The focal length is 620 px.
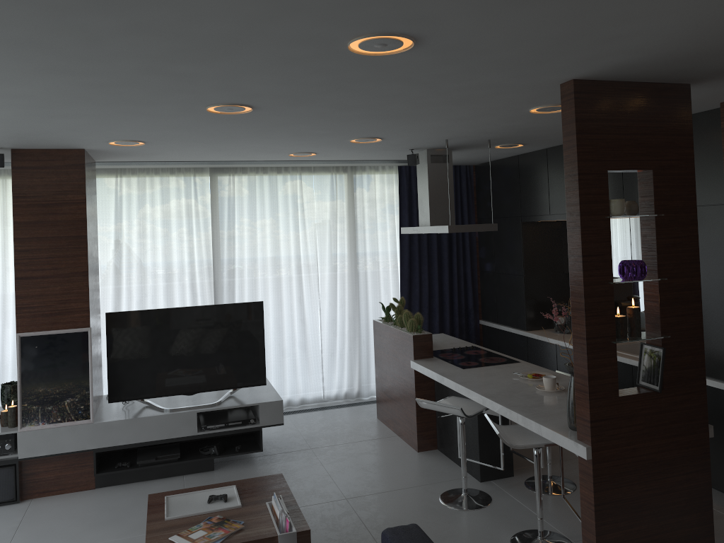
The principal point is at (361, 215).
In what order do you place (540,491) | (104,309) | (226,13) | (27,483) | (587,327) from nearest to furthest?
(226,13) → (587,327) → (540,491) → (27,483) → (104,309)

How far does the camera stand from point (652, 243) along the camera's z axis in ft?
10.5

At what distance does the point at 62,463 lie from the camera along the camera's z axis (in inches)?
181

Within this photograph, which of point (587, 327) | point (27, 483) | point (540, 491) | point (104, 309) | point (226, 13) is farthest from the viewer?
point (104, 309)

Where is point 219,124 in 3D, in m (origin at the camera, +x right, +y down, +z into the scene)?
(-0.90, -0.57, 3.94)

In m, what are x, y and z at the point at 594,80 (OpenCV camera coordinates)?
(1.15, -0.67, 3.10)

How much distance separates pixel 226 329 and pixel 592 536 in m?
3.13

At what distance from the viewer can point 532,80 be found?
10.1 ft

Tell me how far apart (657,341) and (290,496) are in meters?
2.19

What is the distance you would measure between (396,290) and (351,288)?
521 mm

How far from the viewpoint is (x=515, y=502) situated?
4158mm

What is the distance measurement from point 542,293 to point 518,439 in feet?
9.98

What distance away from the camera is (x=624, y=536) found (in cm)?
306

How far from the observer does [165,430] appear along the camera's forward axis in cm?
478

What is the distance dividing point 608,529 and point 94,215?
4.35 meters

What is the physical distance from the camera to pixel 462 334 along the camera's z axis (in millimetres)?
7193

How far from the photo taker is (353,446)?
5.36m

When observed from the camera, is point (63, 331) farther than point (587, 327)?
Yes

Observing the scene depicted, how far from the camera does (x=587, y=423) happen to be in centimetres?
305

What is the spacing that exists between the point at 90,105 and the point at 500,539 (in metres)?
3.35

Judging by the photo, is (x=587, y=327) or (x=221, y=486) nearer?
(x=587, y=327)

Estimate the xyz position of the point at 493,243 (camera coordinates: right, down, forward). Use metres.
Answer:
(1.45, 0.31, 6.88)

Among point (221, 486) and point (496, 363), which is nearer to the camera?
point (221, 486)
